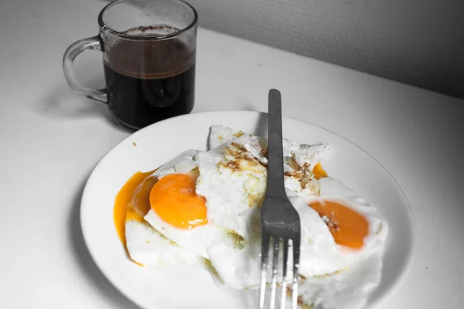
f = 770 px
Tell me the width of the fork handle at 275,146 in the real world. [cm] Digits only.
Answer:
1.0
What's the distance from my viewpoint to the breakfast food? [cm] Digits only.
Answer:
50.1
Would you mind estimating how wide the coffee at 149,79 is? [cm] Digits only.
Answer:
6.9
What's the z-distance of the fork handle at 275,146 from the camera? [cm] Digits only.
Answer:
55.0
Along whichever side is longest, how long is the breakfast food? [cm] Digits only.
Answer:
17.8
